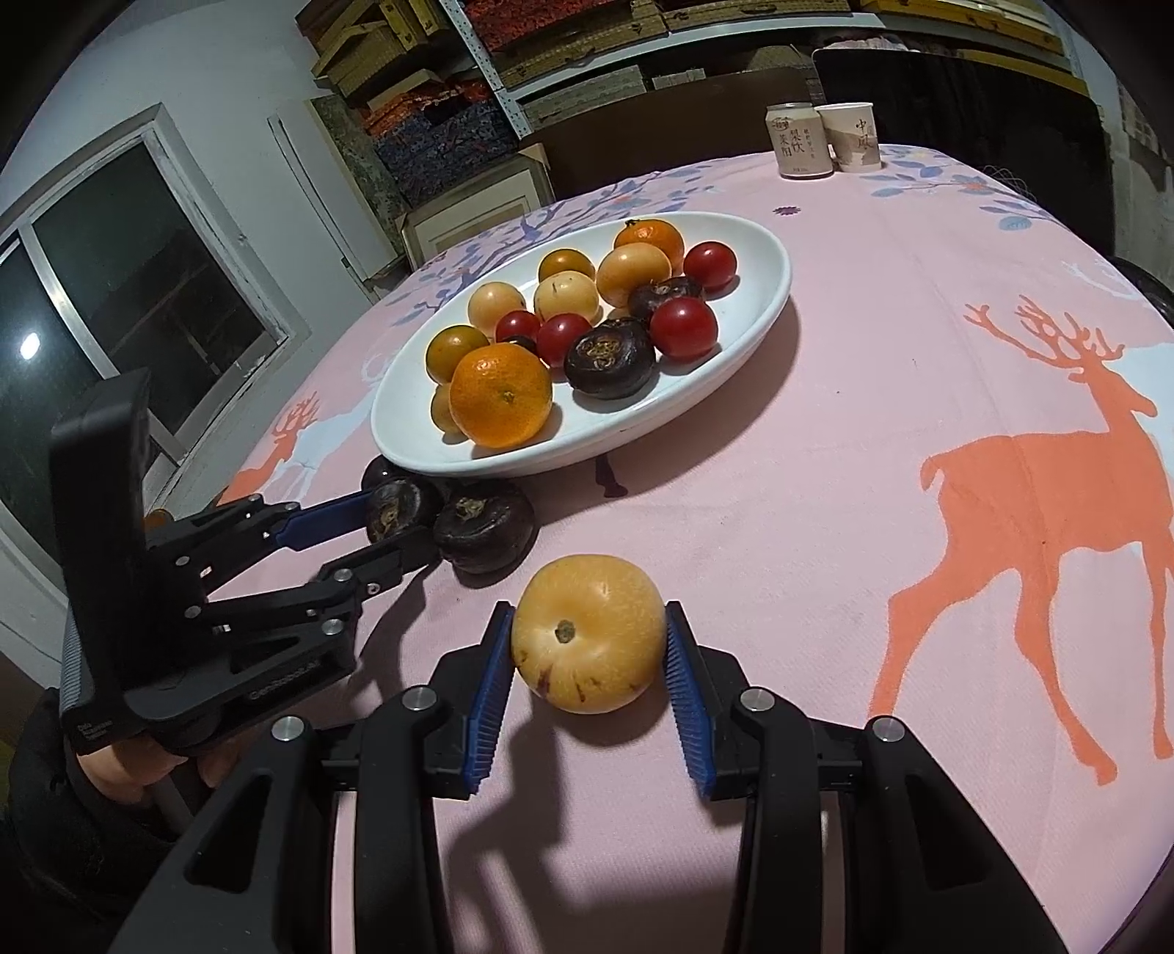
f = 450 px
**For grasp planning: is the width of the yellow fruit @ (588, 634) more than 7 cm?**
Nope.

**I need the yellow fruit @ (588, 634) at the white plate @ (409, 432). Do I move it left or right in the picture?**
Left.

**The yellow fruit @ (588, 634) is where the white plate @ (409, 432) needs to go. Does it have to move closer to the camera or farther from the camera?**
Closer.

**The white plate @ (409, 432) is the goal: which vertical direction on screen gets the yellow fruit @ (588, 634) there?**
Up.

